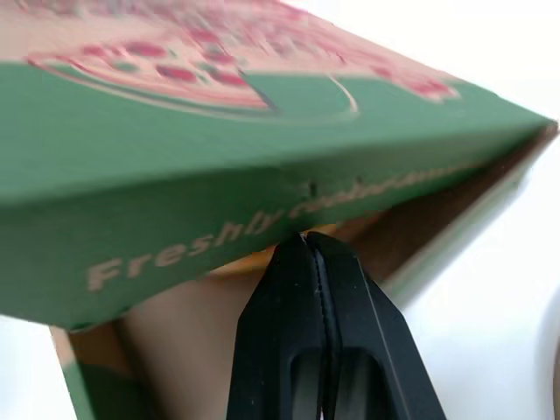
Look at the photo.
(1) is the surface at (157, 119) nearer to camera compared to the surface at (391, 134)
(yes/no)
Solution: Yes.
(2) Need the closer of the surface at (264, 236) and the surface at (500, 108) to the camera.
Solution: The surface at (264, 236).
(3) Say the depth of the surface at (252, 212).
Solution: Approx. 67 mm.
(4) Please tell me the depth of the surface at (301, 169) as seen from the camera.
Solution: Approx. 65 mm.
